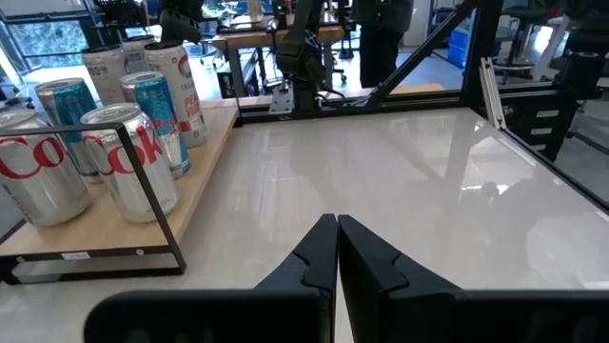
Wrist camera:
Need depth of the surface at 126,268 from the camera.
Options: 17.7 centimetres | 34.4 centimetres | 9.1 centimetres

34.4 centimetres

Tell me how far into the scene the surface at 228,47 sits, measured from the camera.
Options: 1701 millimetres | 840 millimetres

1701 millimetres

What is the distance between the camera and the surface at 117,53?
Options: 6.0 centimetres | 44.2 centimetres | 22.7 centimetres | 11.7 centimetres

44.2 centimetres

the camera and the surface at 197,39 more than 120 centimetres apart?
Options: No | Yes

No

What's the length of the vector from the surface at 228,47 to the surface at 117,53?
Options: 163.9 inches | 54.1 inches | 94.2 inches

54.1 inches

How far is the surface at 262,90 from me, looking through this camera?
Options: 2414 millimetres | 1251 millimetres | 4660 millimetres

2414 millimetres

